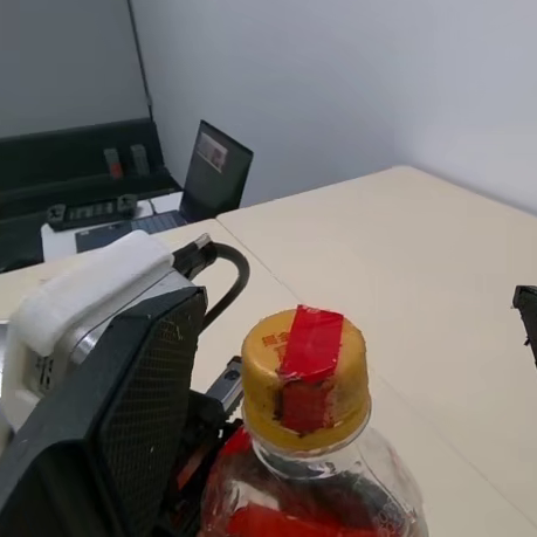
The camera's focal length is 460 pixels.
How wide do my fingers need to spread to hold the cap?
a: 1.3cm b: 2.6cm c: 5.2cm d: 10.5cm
b

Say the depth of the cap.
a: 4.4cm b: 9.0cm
b

